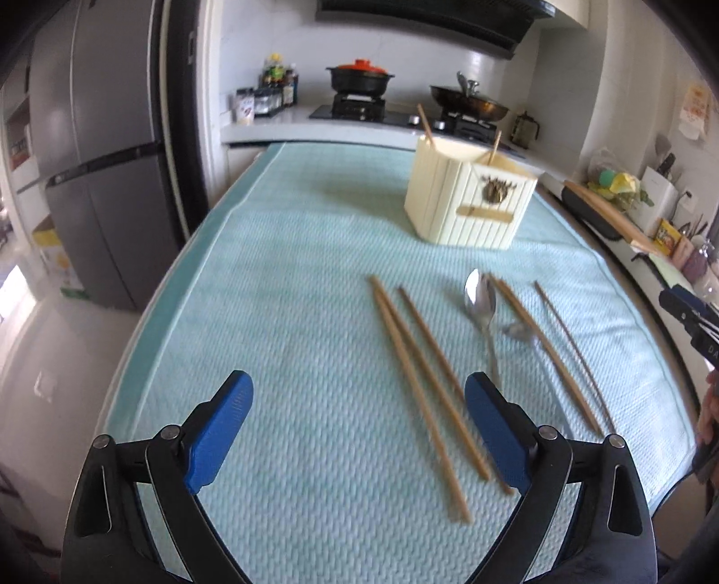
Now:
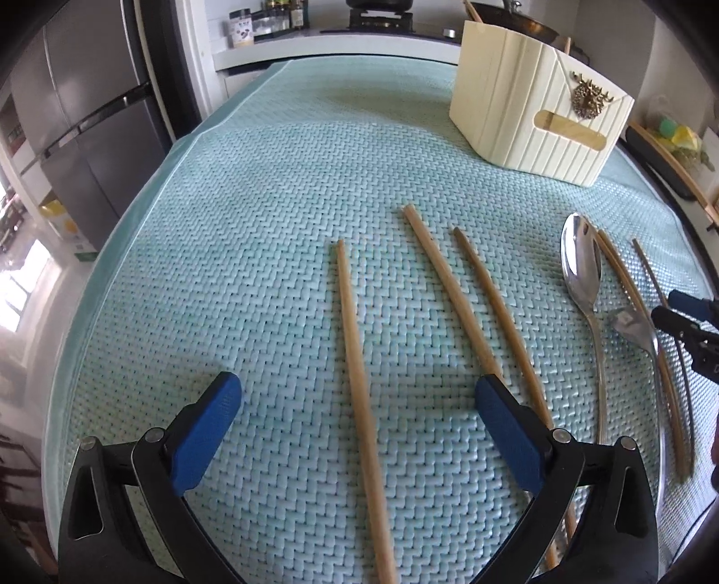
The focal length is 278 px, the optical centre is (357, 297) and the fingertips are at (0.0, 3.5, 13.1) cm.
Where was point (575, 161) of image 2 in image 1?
[489, 233]
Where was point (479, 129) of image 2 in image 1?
[421, 220]
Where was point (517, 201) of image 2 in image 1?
[443, 267]
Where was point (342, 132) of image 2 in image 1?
[332, 223]
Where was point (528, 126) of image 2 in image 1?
[451, 216]
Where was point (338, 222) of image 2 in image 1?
[333, 285]
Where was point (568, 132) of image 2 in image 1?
[483, 215]
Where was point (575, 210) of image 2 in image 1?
[485, 268]
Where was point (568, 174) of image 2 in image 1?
[485, 243]
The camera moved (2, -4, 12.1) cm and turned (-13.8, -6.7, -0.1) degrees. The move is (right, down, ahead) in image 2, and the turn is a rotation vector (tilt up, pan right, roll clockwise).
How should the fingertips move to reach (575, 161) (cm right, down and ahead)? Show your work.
Same point in image 1: (489, 233)
Lens distortion: too large to triangulate
Estimated depth ≈ 17.8 cm
Right of the camera ≈ 20.7 cm
Down from the camera ≈ -12.9 cm
Offset = (right, down, depth) − fingertips = (20.7, -12.9, 17.8) − (0.0, 3.5, 13.1) = (20.7, -16.4, 4.7) cm
Between the fingers? no
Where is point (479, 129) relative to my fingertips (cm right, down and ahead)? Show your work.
Same point in image 1: (421, 220)
Lens distortion: too large to triangulate
Estimated depth ≈ 19.5 cm
Right of the camera ≈ 10.8 cm
Down from the camera ≈ -14.9 cm
Offset = (right, down, depth) − fingertips = (10.8, -14.9, 19.5) − (0.0, 3.5, 13.1) = (10.8, -18.4, 6.4) cm
Between the fingers? no
